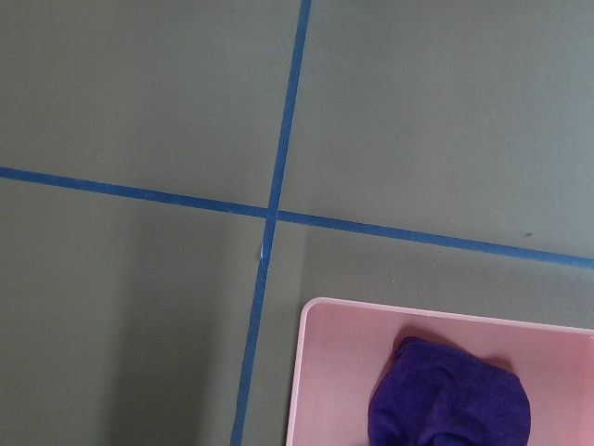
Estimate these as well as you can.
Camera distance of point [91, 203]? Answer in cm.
41.3cm
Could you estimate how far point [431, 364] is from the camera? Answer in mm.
406mm
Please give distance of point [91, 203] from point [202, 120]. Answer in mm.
134mm
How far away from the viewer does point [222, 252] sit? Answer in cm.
41.6cm
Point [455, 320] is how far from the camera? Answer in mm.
420mm
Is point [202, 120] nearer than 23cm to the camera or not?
no
